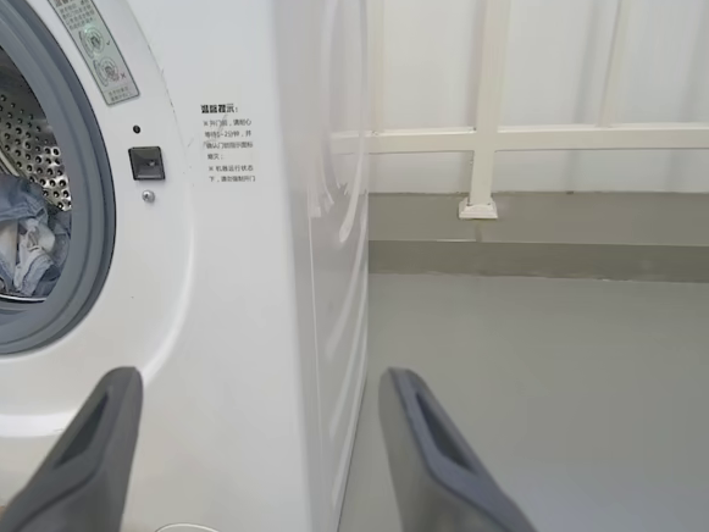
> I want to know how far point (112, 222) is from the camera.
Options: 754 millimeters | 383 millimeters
383 millimeters
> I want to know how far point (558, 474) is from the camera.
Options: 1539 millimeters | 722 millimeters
722 millimeters
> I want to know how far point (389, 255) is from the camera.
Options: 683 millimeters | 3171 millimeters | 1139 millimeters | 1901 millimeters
1139 millimeters
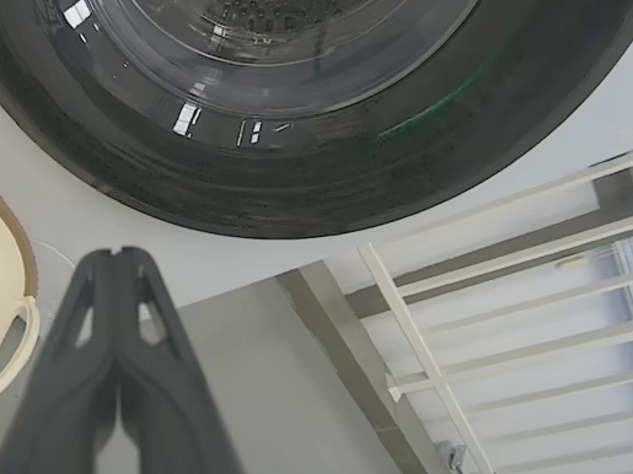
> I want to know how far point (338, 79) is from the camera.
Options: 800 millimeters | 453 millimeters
453 millimeters
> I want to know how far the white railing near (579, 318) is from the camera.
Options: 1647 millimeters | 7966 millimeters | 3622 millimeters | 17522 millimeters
1647 millimeters
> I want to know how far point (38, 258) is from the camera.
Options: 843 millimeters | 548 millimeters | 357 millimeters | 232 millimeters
548 millimeters
